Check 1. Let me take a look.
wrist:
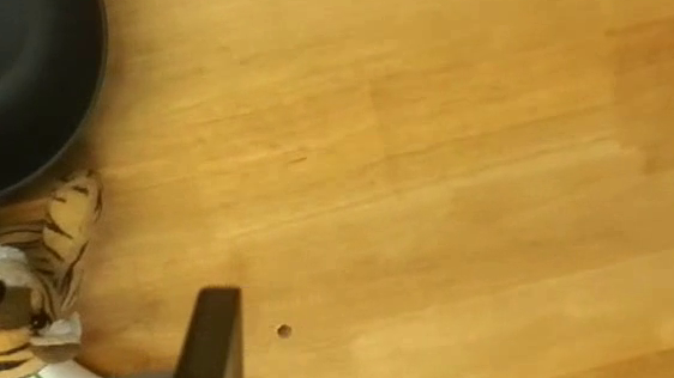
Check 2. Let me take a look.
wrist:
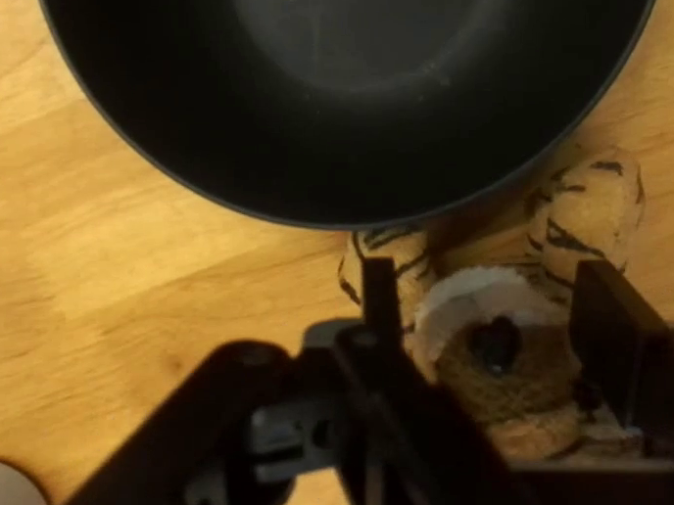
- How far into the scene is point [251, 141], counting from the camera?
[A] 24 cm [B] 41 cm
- [A]
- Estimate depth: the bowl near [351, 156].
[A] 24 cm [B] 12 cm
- [A]
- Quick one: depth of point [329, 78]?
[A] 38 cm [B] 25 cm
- [B]
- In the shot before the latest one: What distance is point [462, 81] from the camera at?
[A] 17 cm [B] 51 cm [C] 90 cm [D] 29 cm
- [B]
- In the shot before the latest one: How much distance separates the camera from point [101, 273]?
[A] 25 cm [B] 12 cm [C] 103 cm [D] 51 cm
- [D]
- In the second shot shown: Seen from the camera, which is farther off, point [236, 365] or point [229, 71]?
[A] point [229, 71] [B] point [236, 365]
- [A]
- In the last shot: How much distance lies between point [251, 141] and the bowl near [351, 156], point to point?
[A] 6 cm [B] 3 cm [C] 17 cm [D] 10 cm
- [B]
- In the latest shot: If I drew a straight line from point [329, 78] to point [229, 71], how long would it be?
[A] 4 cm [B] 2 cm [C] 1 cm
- [A]
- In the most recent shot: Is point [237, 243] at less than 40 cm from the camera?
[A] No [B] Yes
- [B]
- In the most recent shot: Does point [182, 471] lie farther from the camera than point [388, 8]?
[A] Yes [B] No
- [B]
